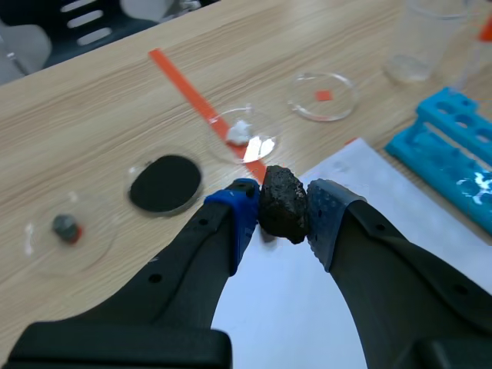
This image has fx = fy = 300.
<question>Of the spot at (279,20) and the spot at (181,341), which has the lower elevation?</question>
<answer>the spot at (279,20)</answer>
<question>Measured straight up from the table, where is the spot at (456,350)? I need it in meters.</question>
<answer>0.227 m</answer>
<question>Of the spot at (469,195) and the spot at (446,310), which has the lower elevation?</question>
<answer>the spot at (469,195)</answer>
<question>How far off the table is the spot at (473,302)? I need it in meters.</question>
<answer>0.215 m</answer>
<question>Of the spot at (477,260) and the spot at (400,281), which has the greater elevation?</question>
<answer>the spot at (400,281)</answer>
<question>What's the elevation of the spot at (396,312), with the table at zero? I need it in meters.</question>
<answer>0.196 m</answer>
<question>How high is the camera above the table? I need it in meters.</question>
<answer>0.285 m</answer>
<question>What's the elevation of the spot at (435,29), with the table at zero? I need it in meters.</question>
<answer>0.068 m</answer>
